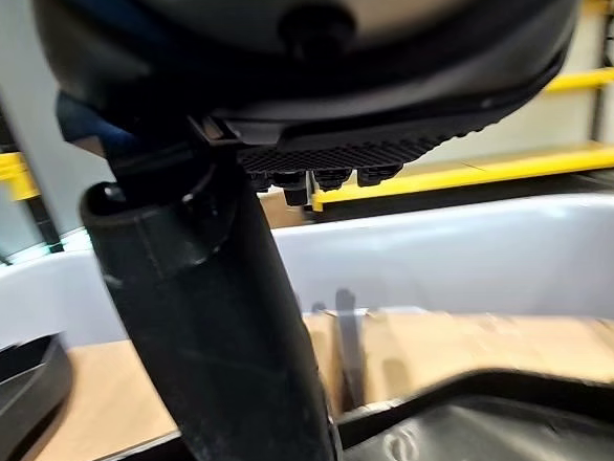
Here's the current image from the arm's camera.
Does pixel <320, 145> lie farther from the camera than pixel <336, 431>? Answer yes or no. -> no
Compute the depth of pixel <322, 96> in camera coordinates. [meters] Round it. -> 0.05
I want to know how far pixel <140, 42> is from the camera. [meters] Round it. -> 0.04
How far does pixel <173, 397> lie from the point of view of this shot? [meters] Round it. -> 0.06
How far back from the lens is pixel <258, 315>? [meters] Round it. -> 0.07
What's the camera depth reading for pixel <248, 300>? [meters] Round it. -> 0.06
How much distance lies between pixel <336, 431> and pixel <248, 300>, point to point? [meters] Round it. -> 0.06
